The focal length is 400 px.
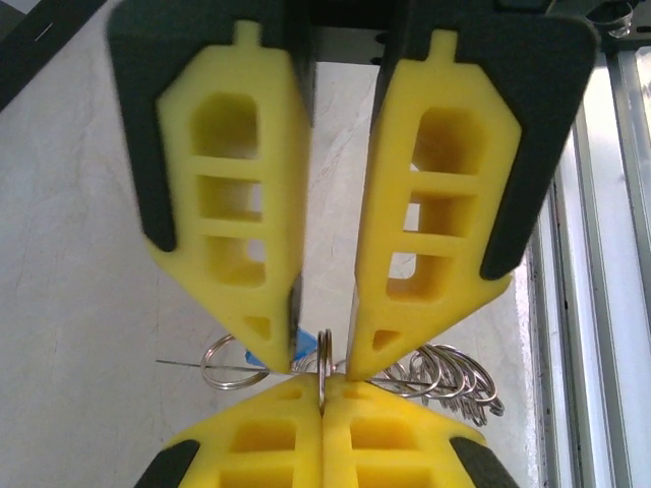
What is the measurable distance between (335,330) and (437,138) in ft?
0.703

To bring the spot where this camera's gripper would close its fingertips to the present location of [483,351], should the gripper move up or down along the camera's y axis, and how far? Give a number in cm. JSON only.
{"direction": "down", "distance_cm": 3.1}

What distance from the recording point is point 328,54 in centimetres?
10.2

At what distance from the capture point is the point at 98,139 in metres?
0.351

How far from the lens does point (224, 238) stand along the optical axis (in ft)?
0.241

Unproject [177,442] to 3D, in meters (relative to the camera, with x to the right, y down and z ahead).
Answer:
(-0.023, 0.032, 0.064)

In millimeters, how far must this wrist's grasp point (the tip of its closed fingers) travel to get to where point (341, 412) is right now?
22

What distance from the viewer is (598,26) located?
293mm

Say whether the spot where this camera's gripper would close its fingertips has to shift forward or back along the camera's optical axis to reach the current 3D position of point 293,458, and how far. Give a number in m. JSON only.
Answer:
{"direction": "back", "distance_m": 0.033}

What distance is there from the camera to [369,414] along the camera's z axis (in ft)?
0.236

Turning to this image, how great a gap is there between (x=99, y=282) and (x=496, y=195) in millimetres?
315

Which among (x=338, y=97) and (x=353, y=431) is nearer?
(x=353, y=431)

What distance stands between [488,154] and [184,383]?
0.869ft

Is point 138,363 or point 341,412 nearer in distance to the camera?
point 341,412

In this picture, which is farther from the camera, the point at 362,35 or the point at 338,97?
the point at 338,97

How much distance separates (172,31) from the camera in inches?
2.15

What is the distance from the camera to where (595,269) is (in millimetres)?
255

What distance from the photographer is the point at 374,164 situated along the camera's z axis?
0.063m

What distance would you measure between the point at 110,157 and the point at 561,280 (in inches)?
14.26

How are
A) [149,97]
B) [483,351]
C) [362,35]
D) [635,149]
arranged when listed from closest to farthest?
[149,97]
[362,35]
[483,351]
[635,149]

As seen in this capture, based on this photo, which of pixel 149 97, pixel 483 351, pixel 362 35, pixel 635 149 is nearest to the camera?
pixel 149 97

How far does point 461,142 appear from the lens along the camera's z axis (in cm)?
6.3

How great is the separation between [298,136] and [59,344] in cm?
30.9

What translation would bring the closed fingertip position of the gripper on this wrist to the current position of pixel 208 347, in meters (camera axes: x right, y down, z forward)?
(-0.078, 0.035, 0.184)

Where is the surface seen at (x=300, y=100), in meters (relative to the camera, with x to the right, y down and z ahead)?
(-0.003, -0.025, 0.068)

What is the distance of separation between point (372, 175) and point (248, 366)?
23.0 cm

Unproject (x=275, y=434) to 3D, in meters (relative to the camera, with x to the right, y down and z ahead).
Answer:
(-0.008, 0.035, 0.073)
